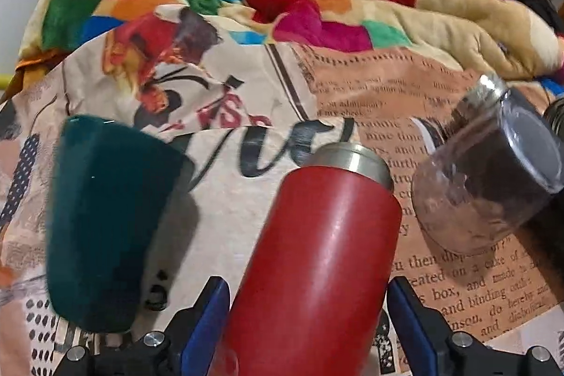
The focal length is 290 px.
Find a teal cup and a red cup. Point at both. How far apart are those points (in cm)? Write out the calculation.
Teal cup: pixel (106, 225), depth ≈ 9.1 cm
Red cup: pixel (308, 296), depth ≈ 9.7 cm
Difference in the image plane ≈ 8.1 cm
Depth difference = 9.7 − 9.1 = 0.6 cm
Straight-line distance = √(difference in the image plane² + depth difference²) = √(8.1² + 0.6²) = 8.1 cm
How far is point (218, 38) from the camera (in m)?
0.270
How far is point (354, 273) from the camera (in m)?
0.102
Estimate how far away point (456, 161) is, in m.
0.140
